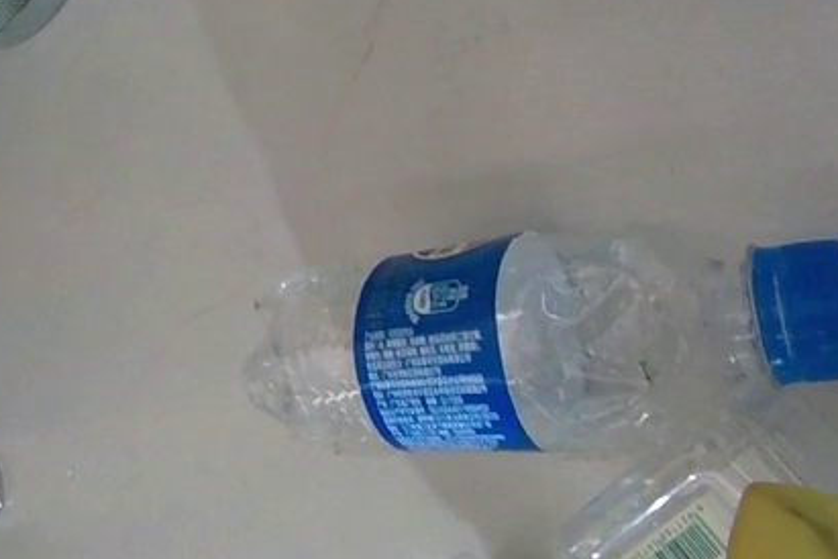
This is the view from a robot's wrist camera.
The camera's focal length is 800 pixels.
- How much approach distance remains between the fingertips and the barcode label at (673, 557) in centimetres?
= 4.4
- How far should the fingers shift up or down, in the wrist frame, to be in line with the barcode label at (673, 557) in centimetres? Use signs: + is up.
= -5.6
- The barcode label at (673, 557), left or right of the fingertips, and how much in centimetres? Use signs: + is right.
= 6.7
